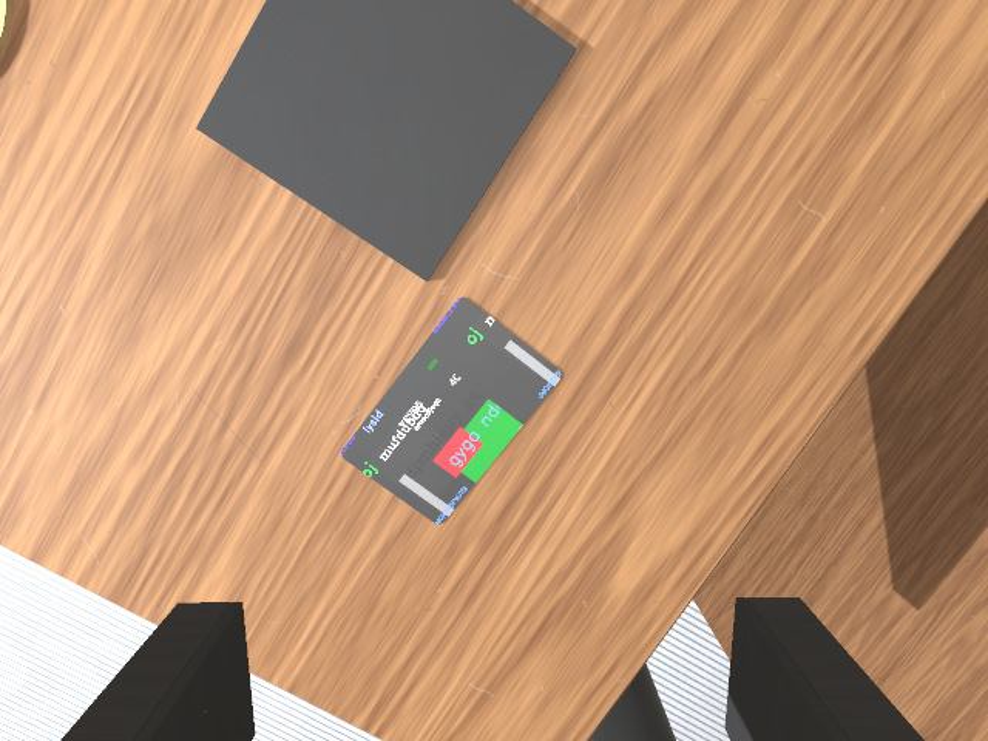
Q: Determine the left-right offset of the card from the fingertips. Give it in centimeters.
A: Left by 1.6 cm
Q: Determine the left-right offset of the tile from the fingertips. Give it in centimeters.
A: Left by 3.8 cm
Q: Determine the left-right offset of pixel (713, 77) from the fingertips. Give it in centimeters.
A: Right by 8.6 cm
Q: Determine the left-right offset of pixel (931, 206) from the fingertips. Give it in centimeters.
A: Right by 17.7 cm
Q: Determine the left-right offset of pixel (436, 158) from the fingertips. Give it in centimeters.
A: Left by 2.0 cm
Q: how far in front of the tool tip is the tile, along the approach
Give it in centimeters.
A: Approx. 16.4 cm
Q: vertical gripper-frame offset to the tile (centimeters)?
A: Up by 11.3 cm
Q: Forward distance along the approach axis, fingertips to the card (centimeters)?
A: Approx. 16.6 cm
